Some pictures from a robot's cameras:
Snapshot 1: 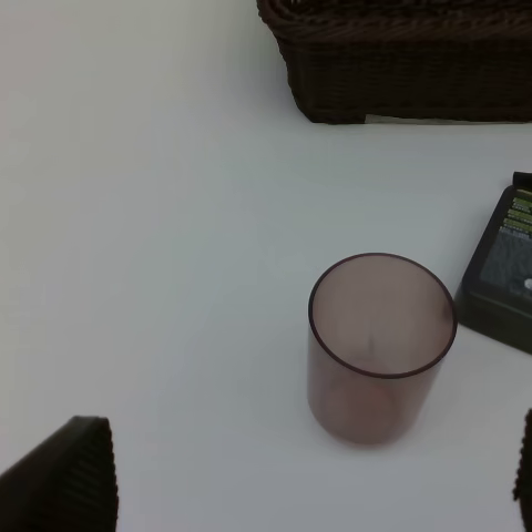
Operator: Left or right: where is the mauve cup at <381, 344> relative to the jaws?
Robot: right
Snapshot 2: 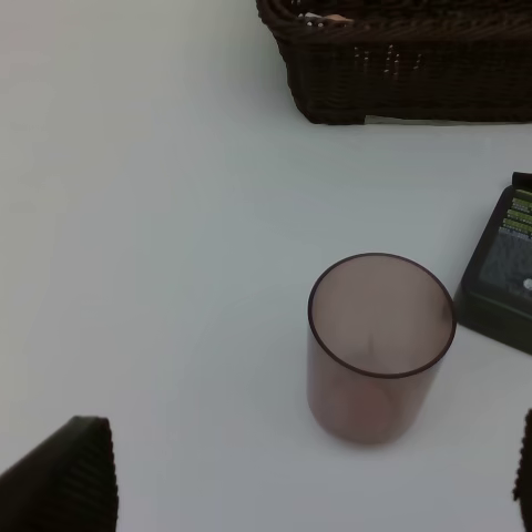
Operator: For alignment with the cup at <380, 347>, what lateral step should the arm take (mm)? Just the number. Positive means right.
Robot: 43
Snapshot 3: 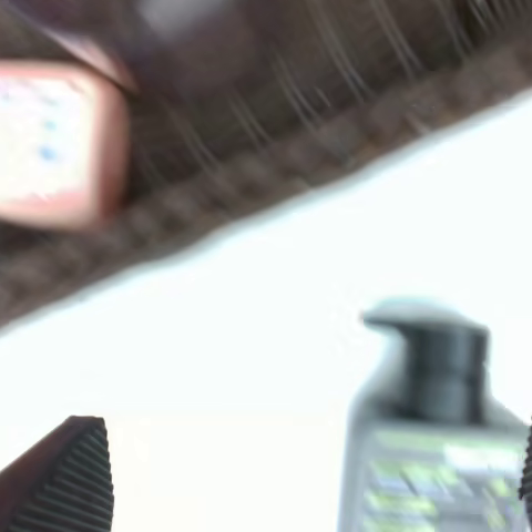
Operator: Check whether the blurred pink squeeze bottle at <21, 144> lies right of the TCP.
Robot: nope
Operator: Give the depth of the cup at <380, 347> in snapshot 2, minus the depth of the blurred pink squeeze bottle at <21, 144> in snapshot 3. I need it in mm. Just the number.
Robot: 159
